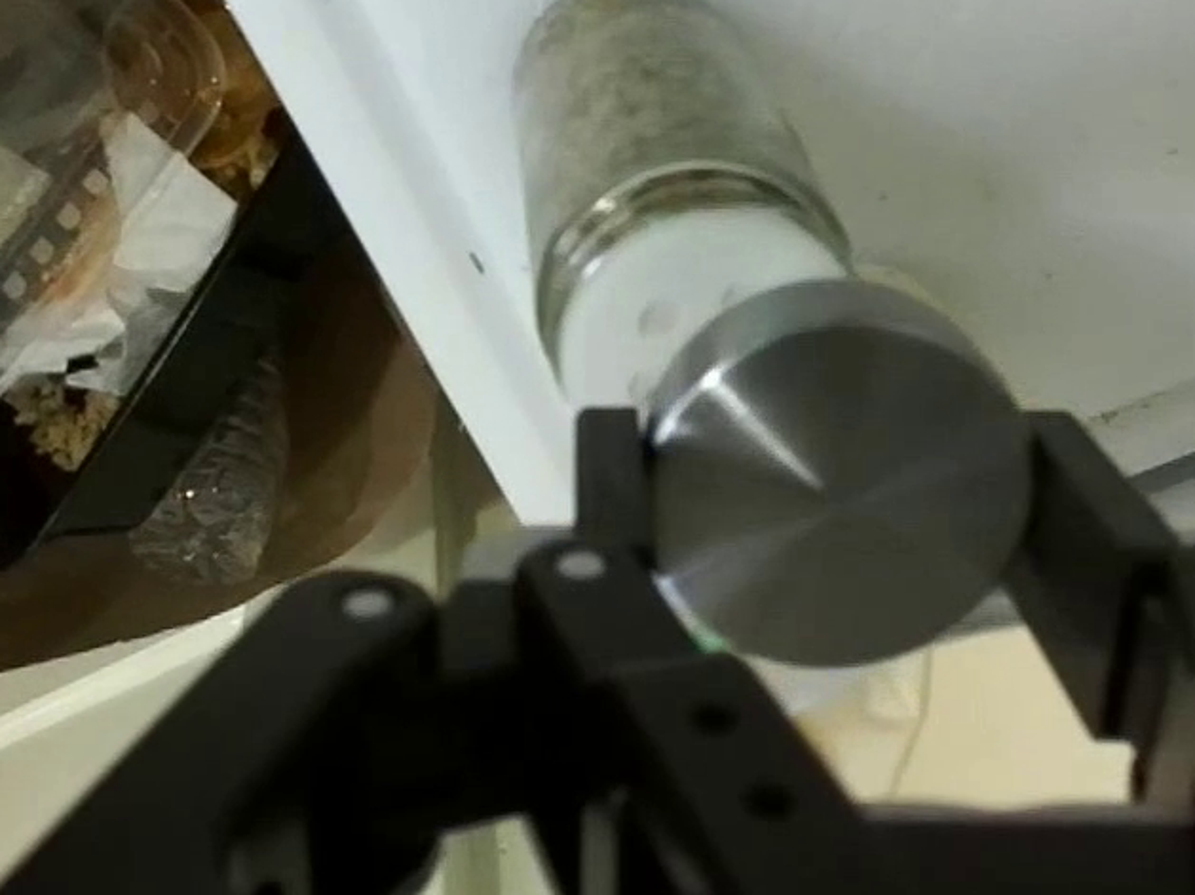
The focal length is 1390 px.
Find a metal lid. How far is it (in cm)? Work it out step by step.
Position in the image: (836, 428)
Endpoints: (832, 280), (850, 663)
Size in the image = sqrt((850 - 832)^2 + (663 - 280)^2) = 383 px
Physical size ≈ 4.3 cm
Depth = focal length * physical size / size in the image = 1390 * 4.3 / 383 = 15.6 cm
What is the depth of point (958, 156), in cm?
26.5
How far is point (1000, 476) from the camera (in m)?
0.151
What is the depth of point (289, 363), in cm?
52.2
